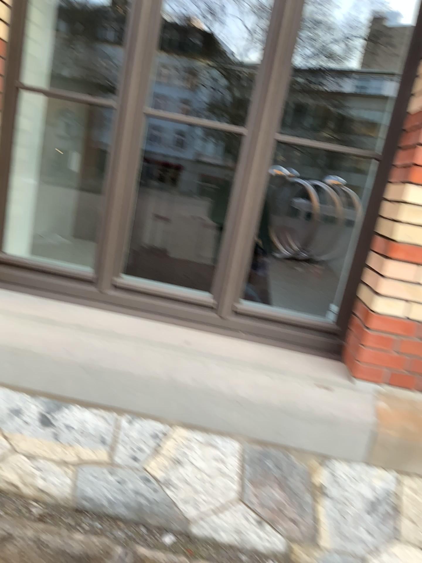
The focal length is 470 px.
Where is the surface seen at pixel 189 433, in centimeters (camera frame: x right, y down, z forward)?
(-9, 65, 192)

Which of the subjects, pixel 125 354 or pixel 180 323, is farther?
pixel 180 323

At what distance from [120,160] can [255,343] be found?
99 cm

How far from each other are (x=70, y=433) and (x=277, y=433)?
862mm

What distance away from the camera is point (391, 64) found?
194 cm

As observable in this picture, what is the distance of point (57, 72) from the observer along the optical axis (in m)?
4.09

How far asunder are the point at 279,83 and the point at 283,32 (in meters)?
0.19

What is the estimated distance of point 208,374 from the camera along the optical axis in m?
1.89

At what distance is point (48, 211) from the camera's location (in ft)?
14.8

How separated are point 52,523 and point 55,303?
906 millimetres

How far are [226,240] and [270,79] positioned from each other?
692mm

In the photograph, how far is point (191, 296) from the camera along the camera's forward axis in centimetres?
218

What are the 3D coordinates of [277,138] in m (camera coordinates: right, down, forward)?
(0.30, -0.61, 2.06)

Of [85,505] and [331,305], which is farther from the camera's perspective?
[331,305]

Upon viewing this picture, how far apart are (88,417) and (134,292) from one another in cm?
59

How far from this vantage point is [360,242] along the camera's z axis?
2031mm

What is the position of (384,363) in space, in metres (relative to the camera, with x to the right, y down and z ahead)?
(0.70, 0.35, 1.88)

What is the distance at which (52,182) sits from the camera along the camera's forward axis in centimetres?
448

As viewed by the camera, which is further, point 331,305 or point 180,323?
point 331,305

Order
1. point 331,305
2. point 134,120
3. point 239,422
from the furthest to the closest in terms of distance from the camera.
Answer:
point 331,305
point 134,120
point 239,422

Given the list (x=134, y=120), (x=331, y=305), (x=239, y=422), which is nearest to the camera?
(x=239, y=422)

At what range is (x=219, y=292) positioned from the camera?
2133 millimetres

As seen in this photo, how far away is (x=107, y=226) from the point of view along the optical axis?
2.09 m
